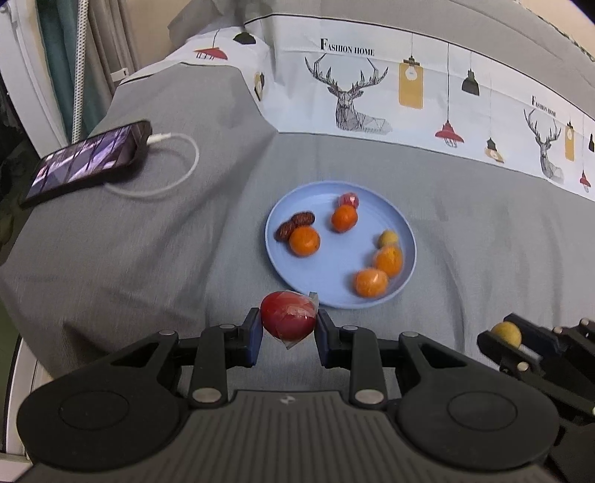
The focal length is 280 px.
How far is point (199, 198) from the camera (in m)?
0.26
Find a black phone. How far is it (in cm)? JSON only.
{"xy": [89, 160], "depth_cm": 19.9}
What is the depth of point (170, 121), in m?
0.27
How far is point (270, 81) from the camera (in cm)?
52.6
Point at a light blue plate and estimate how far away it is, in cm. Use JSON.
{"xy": [372, 208], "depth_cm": 39.3}
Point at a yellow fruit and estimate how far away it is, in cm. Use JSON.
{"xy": [506, 333], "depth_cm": 13.8}
